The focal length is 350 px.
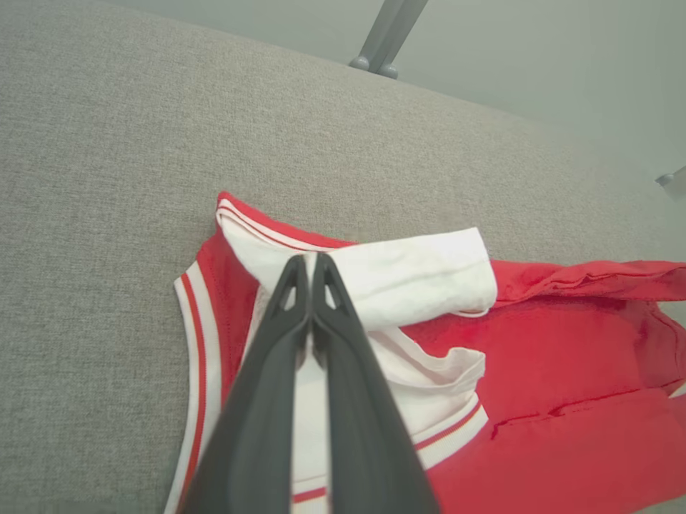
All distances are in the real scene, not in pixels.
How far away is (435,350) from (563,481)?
4.24 inches

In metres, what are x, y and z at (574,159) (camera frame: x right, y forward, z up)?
(0.303, 0.486, 0.129)

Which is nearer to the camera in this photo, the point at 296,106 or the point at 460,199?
the point at 296,106

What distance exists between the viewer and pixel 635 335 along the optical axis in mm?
323

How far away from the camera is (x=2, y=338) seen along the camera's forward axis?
0.135m

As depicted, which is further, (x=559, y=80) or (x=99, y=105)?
(x=559, y=80)

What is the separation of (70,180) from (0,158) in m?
0.041

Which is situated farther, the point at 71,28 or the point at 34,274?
the point at 71,28

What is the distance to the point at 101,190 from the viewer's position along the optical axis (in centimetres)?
18.3

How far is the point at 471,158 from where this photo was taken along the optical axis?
1.192 feet

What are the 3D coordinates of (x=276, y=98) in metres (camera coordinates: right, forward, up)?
(-0.056, 0.286, 0.135)

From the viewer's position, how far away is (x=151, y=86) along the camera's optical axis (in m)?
0.235

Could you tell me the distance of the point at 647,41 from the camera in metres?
0.735

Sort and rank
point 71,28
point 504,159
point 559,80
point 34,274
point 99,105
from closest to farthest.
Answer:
1. point 34,274
2. point 99,105
3. point 71,28
4. point 504,159
5. point 559,80

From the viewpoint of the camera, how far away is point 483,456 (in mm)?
202

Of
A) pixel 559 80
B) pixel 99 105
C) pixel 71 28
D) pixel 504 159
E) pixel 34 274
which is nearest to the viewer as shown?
pixel 34 274

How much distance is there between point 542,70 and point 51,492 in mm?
974

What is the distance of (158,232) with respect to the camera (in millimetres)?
186

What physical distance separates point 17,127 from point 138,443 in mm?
195

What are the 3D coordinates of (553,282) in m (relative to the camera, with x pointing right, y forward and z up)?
(0.147, 0.264, -0.018)

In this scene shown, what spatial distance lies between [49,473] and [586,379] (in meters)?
0.329

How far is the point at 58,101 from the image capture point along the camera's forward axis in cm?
19.8

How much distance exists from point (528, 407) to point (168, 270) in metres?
0.238
